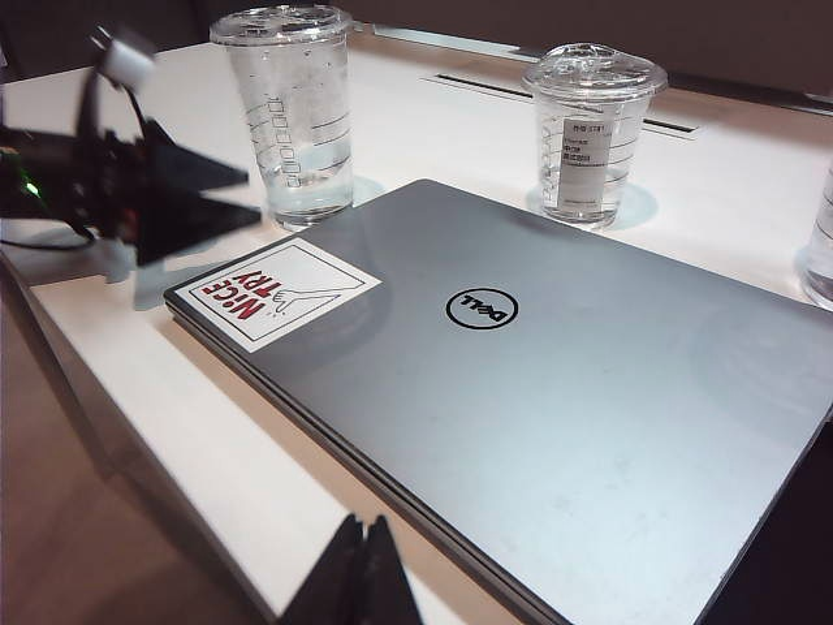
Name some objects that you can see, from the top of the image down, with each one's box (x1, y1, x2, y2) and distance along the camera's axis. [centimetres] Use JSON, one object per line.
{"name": "clear plastic cup", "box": [211, 5, 353, 229], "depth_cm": 37.5}
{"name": "clear plastic cup", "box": [523, 43, 668, 228], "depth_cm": 37.6}
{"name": "silver laptop", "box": [165, 181, 833, 625], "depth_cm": 25.0}

